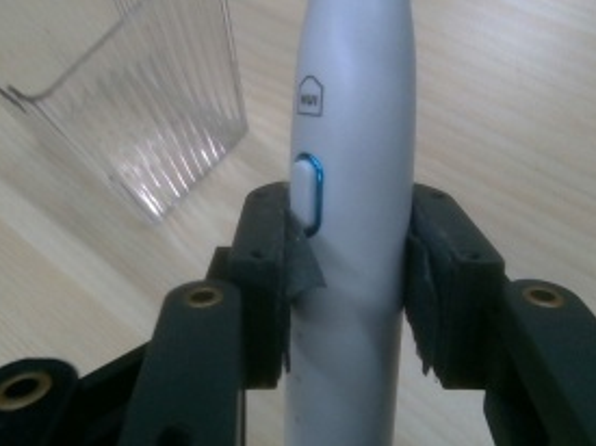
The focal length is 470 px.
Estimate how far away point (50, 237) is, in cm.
24.4
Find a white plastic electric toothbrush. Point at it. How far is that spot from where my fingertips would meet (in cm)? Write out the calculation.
Where the fingertips would meet: at (337, 215), depth ≈ 11.2 cm
White plastic electric toothbrush: at (354, 122), depth ≈ 8.2 cm
Ahead = object depth - fingertip depth = 8.2 - 11.2 = -3.0 cm
Right of the fingertips ≈ 0.1 cm
Down from the fingertips ≈ -1.8 cm
Distance = sqrt(ahead^2 + right^2 + down^2) = sqrt((-3.0)^2 + 0.1^2 + (-1.8)^2) = 3.5 cm
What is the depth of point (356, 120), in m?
0.082
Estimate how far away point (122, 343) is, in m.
0.215
